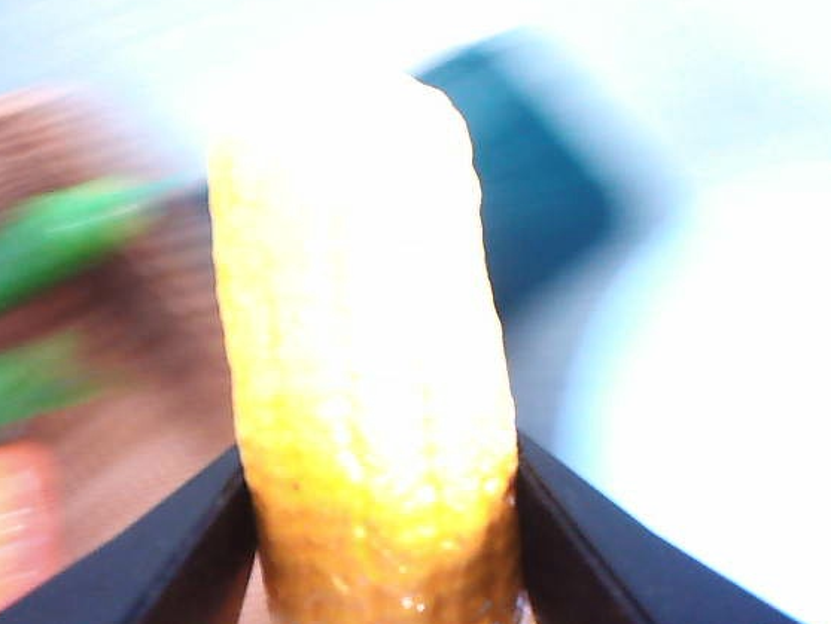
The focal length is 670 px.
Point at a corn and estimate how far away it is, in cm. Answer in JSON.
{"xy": [364, 377], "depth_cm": 8.7}
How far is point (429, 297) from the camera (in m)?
0.091
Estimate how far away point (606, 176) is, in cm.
45.4
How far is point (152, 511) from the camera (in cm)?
9.3
